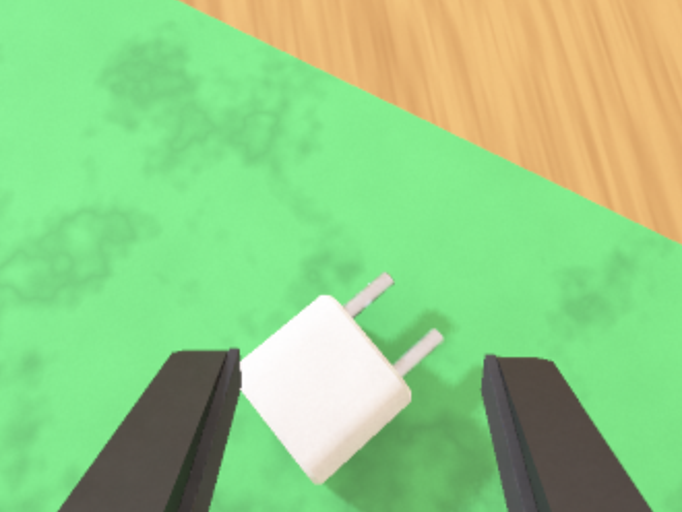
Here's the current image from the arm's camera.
Input: what depth is pixel column 528, row 71 at
Give it in centimeters.
Output: 20.8
Input: I want the depth gap: how far behind the plug seen at column 329, row 380 is pixel column 197, row 267? Give it in centimeters.
Output: 2.5
Input: Pixel column 197, row 267 and the plug seen at column 329, row 380: distance? Give it in centimeters.
Output: 5.1
Input: From where this photo was taken, how far away is pixel column 356, row 133? Give it in centimeters.
Output: 19.8
Input: Guess how far pixel column 242, row 124 is from the lens. Give it in centimeters.
Output: 19.6
Input: how far away is pixel column 488, row 186 from the camera in this shot
Give it in centimeters.
Output: 19.6
